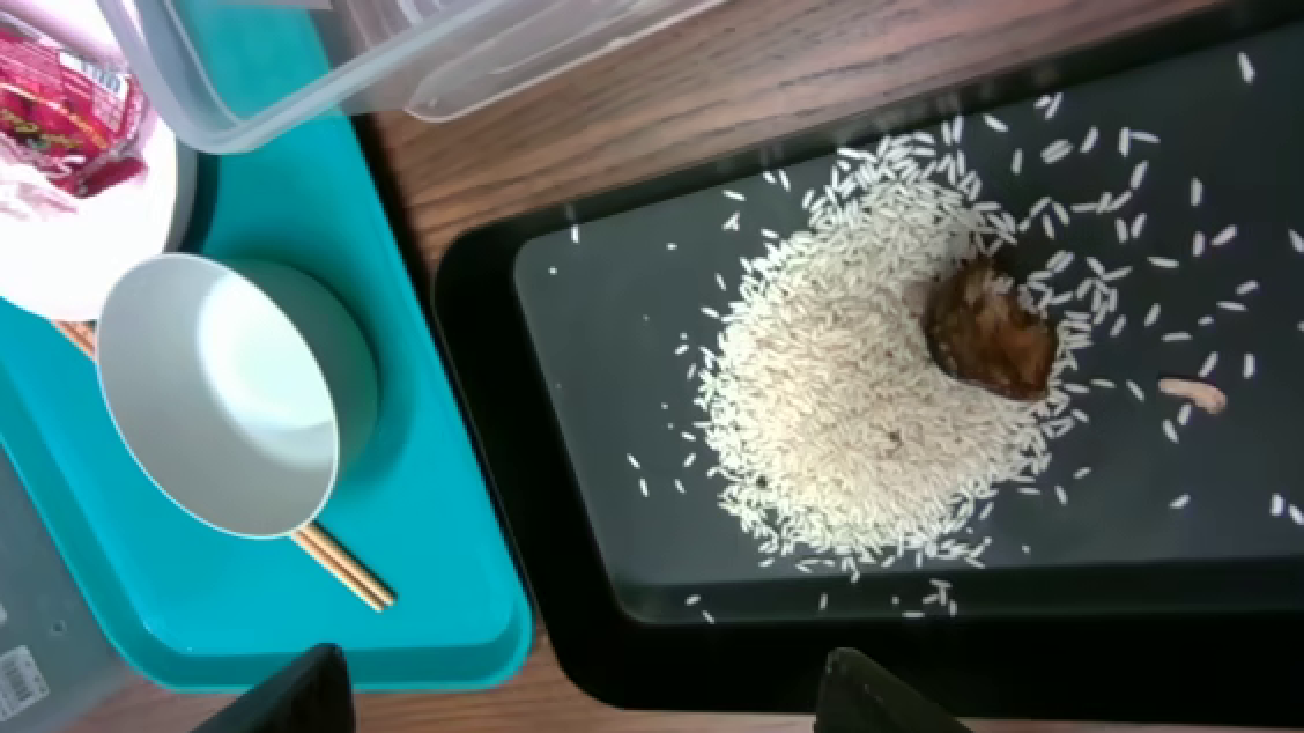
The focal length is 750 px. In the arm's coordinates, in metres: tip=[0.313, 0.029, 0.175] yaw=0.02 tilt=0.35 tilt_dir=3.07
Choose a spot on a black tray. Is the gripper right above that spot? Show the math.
Black tray: pixel (1092, 637)
Going straight down, the gripper lands at: (768, 321)
Error right in the image ~ 0.115 m
Error up in the image ~ -0.093 m
Image right, in the arm's axes = (cos(yaw), sin(yaw)) = (cos(0.02), sin(0.02)) = (1.000, 0.020)
Image up, in the arm's axes = (-sin(yaw), cos(yaw)) = (-0.020, 1.000)
Move = error right * image right + error up * image up = 0.115 * (1.000, 0.020) + (-0.093) * (-0.020, 1.000) = (0.117, -0.091) m
Goal = tip + move = (0.313, 0.029) + (0.117, -0.091) = (0.430, -0.062) m
Length of the move = sqrt(0.117**2 + (-0.091)**2) = 0.148 m
Lined up (within 0.02 m)? 0.148 >= 0.02, so no
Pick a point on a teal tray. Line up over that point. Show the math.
Teal tray: pixel (213, 602)
Going straight down, the gripper lands at: (768, 321)
Error right in the image ~ -0.290 m
Error up in the image ~ -0.193 m
Image right, in the arm's axes = (cos(yaw), sin(yaw)) = (cos(0.02), sin(0.02)) = (1.000, 0.020)
Image up, in the arm's axes = (-sin(yaw), cos(yaw)) = (-0.020, 1.000)
Move = error right * image right + error up * image up = -0.290 * (1.000, 0.020) + (-0.193) * (-0.020, 1.000) = (-0.286, -0.199) m
Goal = tip + move = (0.313, 0.029) + (-0.286, -0.199) = (0.027, -0.170) m
Length of the move = sqrt((-0.286)**2 + (-0.199)**2) = 0.348 m
Lined up before moving (within 0.02 m)? 0.348 >= 0.02, so no
